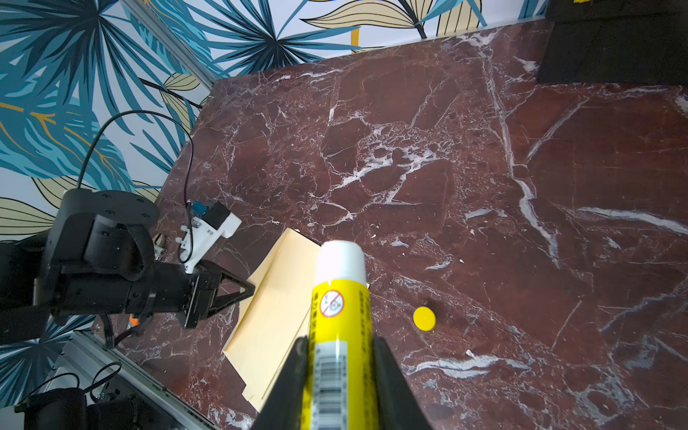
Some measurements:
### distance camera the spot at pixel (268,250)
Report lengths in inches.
Approx. 17.5 inches.

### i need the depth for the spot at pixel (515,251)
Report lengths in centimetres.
Approx. 30.2 centimetres.

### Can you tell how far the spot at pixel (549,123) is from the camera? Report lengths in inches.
Approx. 13.5 inches.

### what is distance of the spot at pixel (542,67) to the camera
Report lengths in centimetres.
Approx. 34.3 centimetres.

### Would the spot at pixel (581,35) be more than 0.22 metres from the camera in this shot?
Yes.

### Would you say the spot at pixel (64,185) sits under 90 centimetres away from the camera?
Yes.

